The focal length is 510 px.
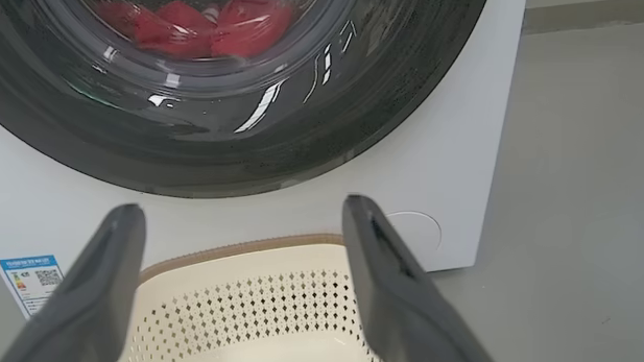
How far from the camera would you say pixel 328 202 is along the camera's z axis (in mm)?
559

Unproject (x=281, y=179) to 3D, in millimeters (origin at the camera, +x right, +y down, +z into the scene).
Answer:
(-38, 0, 479)

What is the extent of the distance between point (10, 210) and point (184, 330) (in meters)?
0.223

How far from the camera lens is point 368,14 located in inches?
16.68

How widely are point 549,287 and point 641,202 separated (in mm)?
229

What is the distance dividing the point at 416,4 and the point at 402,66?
0.052 m

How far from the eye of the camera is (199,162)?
0.454 m

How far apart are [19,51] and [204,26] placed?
0.183 meters

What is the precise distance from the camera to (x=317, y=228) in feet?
1.901

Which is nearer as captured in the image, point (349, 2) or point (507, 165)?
point (349, 2)

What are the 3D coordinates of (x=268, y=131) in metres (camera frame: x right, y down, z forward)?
(-0.047, -0.042, 0.449)

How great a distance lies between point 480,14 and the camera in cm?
41.3

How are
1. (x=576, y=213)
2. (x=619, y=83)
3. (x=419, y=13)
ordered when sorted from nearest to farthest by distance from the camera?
(x=419, y=13)
(x=576, y=213)
(x=619, y=83)

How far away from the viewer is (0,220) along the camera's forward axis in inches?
19.40

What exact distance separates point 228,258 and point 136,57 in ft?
0.745

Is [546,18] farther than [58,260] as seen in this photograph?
Yes

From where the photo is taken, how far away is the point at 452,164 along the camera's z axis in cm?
55.7

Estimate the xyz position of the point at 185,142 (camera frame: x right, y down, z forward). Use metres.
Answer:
(-0.121, -0.033, 0.441)

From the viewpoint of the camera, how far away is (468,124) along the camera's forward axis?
52.9 centimetres

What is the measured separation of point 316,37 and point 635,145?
660mm

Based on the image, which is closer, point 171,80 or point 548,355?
point 171,80

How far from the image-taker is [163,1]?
1.611 feet

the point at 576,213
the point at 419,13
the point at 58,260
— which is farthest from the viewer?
the point at 576,213
